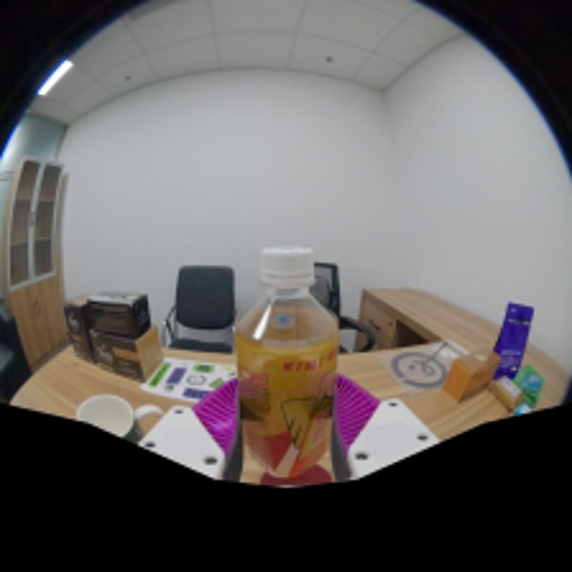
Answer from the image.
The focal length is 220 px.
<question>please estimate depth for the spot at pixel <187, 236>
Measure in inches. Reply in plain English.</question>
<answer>The depth of the spot at pixel <187, 236> is 54.2in.</answer>
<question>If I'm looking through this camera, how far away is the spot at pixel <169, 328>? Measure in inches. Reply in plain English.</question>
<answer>In this image, the depth of the spot at pixel <169, 328> is roughly 49.8in.</answer>
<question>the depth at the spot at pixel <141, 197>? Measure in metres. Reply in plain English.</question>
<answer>The distance between the lens and the spot at pixel <141, 197> is 1.270m.</answer>
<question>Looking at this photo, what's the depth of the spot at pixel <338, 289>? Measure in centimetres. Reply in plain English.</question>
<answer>Along the camera's viewing axis, the spot at pixel <338, 289> is 119.6cm out.</answer>
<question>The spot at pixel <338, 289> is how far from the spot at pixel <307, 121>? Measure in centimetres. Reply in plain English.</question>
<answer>Measured point to point, the spot at pixel <307, 121> and the spot at pixel <338, 289> are 121.3cm apart.</answer>
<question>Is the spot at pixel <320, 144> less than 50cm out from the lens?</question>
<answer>Nope.</answer>
